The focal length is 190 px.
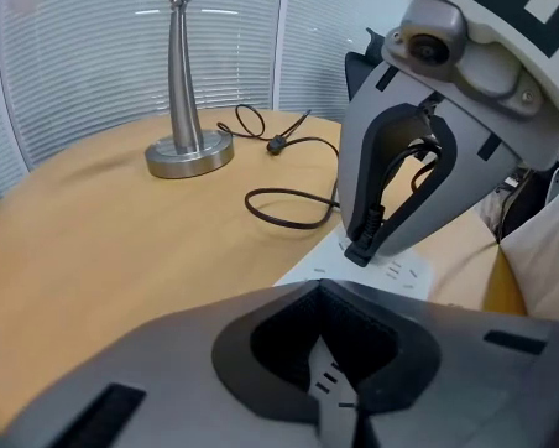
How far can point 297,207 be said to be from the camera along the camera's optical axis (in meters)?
0.216

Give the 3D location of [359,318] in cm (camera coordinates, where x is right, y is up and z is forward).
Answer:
(3.1, -4.1, 7.1)

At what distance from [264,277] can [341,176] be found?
10.0 cm

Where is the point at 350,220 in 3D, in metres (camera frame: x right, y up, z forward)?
(0.046, 0.001, 0.117)

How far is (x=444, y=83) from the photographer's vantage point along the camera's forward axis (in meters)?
0.050

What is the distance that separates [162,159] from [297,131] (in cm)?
32.1

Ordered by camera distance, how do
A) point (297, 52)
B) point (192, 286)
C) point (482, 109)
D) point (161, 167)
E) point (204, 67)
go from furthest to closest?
1. point (297, 52)
2. point (204, 67)
3. point (161, 167)
4. point (192, 286)
5. point (482, 109)

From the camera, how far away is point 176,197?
22.8 centimetres

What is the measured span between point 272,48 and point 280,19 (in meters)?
0.136

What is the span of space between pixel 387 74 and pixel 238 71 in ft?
2.581

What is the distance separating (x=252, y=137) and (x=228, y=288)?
1.109 feet

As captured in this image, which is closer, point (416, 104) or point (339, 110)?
point (416, 104)

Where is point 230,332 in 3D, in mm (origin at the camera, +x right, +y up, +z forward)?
(-17, -36, 59)

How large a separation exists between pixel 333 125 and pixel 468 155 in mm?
535

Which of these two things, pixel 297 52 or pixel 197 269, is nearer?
pixel 197 269

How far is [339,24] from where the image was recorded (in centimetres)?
58.7

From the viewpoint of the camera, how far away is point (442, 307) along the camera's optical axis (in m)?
0.055

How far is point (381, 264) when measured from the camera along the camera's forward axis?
4.97 inches

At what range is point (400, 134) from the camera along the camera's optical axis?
91 mm

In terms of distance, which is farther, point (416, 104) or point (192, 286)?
point (192, 286)

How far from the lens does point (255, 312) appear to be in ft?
0.240

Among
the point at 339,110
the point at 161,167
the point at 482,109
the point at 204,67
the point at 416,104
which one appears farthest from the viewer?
the point at 339,110

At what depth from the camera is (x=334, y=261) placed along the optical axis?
5.09 inches
